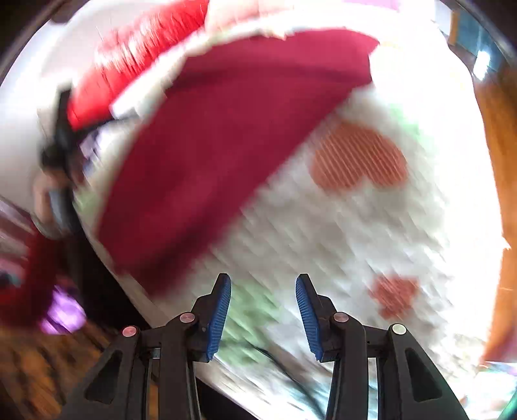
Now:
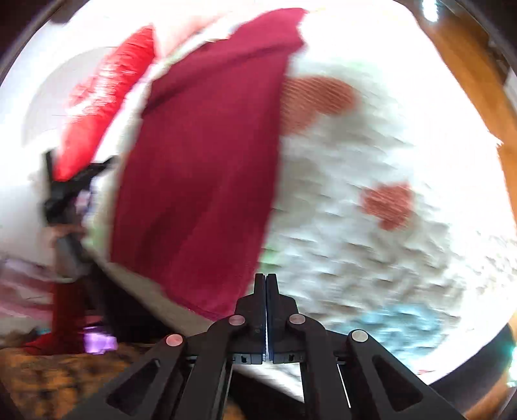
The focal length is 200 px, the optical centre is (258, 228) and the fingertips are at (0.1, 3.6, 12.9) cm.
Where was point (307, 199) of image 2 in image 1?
[324, 268]
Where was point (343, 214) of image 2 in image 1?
[353, 293]
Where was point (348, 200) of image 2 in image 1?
[361, 281]
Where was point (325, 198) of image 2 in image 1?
[341, 273]
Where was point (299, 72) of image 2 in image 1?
[356, 115]
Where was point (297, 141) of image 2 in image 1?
[333, 201]
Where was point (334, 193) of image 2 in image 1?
[351, 271]
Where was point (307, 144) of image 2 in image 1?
[342, 209]
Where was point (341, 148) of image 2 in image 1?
[373, 227]
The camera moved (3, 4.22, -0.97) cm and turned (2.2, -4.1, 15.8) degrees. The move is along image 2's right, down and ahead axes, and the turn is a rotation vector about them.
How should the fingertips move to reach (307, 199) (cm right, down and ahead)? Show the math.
Match in image 1: (324, 268)
Lens distortion: small
Corrected for the turn = (324, 268) rotated by (-2.2, 4.1, -15.8) degrees = (351, 255)
Shift in y = 255 - 199 = 56 px
Pixels from centre = 255 - 228 = 27 px
Depth = (focal length × move down - pixels from centre × move ahead) / shift = (200 × 4.22 - 27 × (-0.97)) / 56 = (844 - (-26.19)) / 56 = 870.19 / 56 = 15.5 cm
Right of the camera = (x - centre x) × depth / focal length = (307 - 258) × 15.5 / 200 = 3.8 cm
Down from the camera = (y - centre y) × depth / focal length = (199 - 228) × 15.5 / 200 = -2.2 cm
Offset = (right, down, depth) - fingertips = (3.8, -2.2, 15.5) - (0.1, 3.6, 12.9) = (3.7, -5.8, 2.6) cm
Would closing now pinch that exact spot? no
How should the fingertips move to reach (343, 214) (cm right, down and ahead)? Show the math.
Match in image 1: (353, 293)
Lens distortion: too large to triangulate
Depth ≈ 13.8 cm
Right of the camera ≈ 6.3 cm
Down from the camera ≈ -1.0 cm
Offset = (right, down, depth) - fingertips = (6.3, -1.0, 13.8) - (0.1, 3.6, 12.9) = (6.2, -4.6, 0.9) cm
Would closing now pinch that exact spot? no
